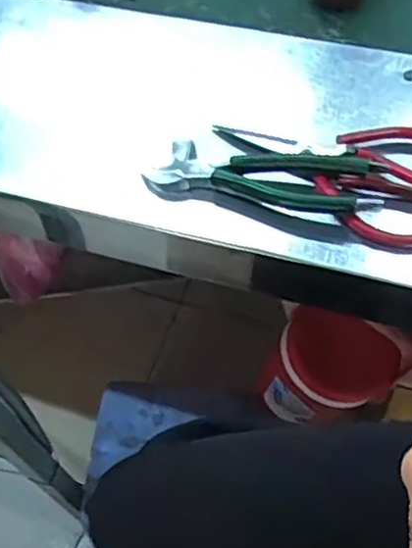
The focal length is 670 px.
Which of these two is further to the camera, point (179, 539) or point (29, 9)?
point (29, 9)

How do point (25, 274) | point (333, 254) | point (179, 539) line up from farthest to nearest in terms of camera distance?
point (25, 274)
point (333, 254)
point (179, 539)

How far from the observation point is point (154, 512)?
38.8cm

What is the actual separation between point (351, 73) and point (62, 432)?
2.900ft

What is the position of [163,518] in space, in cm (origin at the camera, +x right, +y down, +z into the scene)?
(-2.5, 14.3, 38.7)

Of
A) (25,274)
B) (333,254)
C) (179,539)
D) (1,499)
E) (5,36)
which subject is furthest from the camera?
(1,499)

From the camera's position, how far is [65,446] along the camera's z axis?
120.5cm

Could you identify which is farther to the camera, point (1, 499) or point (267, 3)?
point (1, 499)

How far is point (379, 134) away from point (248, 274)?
0.495ft

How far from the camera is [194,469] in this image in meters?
0.402

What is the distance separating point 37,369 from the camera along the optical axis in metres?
1.353

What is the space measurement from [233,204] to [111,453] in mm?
559

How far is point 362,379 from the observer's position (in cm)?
80.0

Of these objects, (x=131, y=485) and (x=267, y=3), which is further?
(x=267, y=3)

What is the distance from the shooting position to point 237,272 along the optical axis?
0.510m

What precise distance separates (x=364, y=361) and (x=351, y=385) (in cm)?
3.4

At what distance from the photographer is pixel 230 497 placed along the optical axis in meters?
0.399

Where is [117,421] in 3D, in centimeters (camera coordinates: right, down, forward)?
(-13.2, 22.0, 99.4)

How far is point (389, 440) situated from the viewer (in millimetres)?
423

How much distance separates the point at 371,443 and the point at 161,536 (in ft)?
0.475

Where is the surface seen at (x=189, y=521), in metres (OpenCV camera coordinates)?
(-0.010, 0.146, 0.389)

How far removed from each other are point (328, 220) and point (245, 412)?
1.865 feet

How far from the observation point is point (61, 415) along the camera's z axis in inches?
49.00
